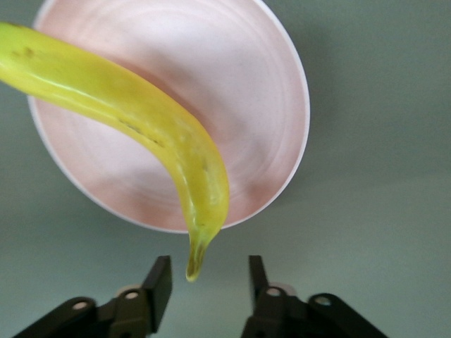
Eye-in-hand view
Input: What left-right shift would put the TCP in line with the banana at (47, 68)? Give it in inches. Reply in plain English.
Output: Compared with the fingertips, the banana at (47, 68) sits off to the side by 3.6 in left.
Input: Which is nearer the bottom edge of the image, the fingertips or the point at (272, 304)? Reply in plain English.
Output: The point at (272, 304) is nearer the bottom of the image than the fingertips.
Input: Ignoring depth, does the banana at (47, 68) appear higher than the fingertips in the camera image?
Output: Yes.
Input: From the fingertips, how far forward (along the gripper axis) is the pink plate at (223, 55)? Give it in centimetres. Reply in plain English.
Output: Moving straight along its axis, the tool tip reaches the level of the pink plate at (223, 55) after 3.6 cm.
